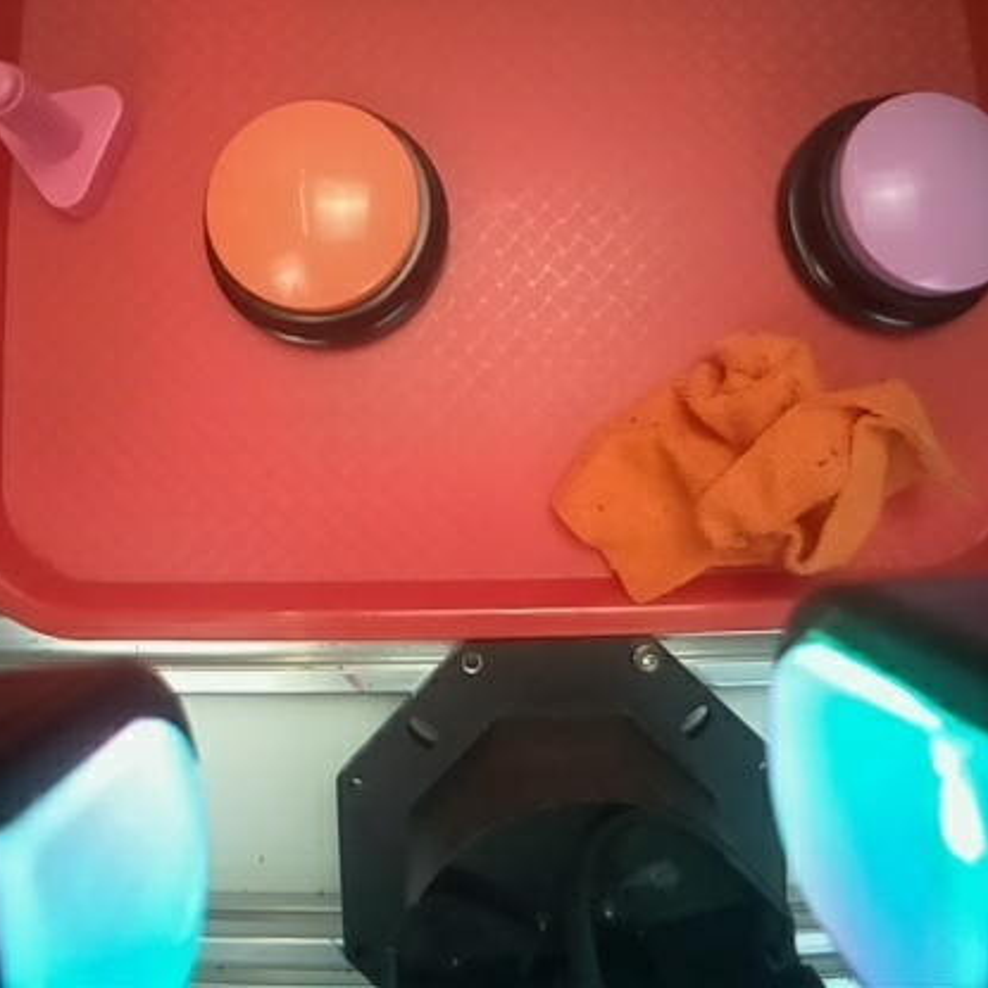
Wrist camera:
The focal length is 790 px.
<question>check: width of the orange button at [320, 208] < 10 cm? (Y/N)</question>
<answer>Y</answer>
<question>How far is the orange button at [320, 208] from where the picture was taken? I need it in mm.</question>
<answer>257</answer>
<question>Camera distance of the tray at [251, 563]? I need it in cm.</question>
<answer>27.6</answer>
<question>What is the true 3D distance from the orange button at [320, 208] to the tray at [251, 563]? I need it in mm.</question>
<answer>125</answer>
